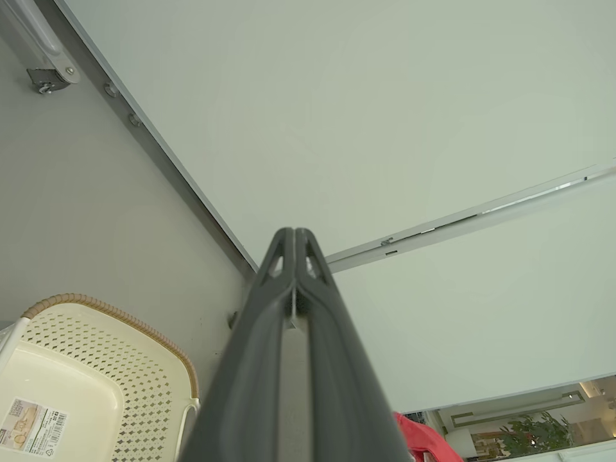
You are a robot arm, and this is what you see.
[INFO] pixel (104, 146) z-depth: 665 mm
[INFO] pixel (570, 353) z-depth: 1227 mm
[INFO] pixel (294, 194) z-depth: 843 mm
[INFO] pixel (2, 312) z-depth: 408 mm
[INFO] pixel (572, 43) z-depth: 624 mm
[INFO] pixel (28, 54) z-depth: 545 mm
